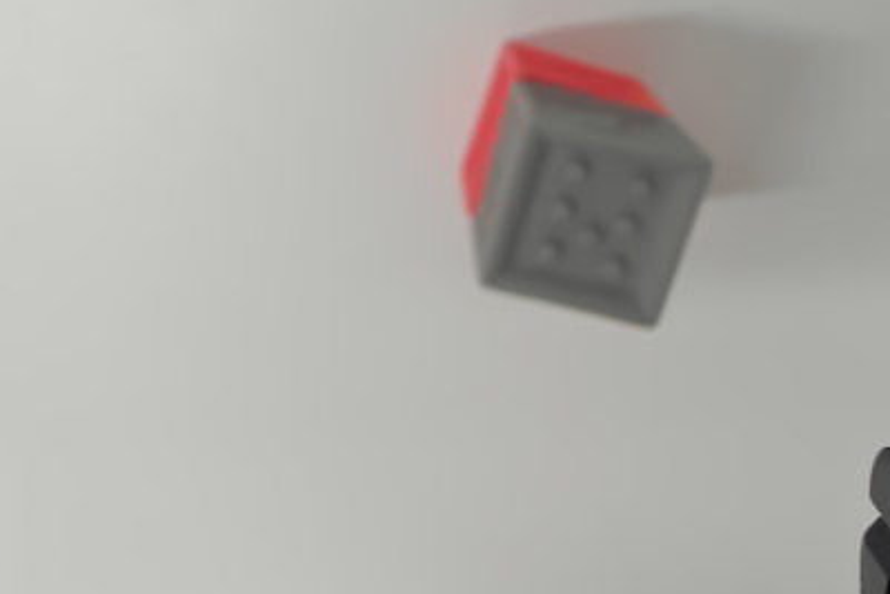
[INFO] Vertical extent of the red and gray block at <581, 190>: 10.4 cm
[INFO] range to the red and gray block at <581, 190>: 32.6 cm
